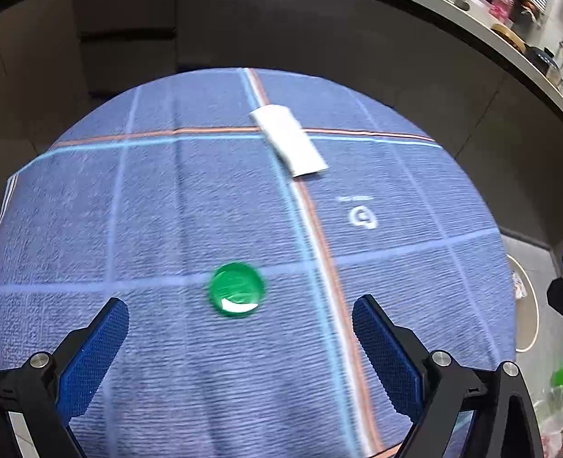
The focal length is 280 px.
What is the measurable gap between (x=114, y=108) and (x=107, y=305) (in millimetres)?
293

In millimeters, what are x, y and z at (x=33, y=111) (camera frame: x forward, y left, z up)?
(508, 674, 331)

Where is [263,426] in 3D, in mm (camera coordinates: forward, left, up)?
(142, 7, -120)

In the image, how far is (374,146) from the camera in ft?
1.09

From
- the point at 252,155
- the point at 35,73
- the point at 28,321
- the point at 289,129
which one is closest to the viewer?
the point at 28,321

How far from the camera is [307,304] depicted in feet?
0.65

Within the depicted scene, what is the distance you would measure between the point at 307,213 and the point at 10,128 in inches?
30.18

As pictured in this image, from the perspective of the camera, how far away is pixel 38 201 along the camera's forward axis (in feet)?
0.61

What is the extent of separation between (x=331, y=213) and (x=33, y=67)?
2.733 feet

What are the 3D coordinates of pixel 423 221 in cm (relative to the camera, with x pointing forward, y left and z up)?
(27.6, -15.3, 0.7)

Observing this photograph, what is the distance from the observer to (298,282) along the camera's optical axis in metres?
0.21

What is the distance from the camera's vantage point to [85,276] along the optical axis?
16.7 cm

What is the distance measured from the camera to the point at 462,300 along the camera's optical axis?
0.23 meters

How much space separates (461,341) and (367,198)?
16.8cm

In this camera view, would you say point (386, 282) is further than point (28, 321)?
Yes

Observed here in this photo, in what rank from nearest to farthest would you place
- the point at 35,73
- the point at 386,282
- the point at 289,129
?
the point at 386,282, the point at 289,129, the point at 35,73

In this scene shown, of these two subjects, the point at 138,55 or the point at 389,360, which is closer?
the point at 389,360

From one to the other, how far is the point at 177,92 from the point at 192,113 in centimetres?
5.7

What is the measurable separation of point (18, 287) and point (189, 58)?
780mm

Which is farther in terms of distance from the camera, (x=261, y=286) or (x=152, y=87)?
(x=152, y=87)

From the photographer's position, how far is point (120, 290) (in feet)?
0.56

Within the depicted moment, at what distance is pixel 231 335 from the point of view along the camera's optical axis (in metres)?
0.17

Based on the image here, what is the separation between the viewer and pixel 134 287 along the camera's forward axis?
0.571 feet
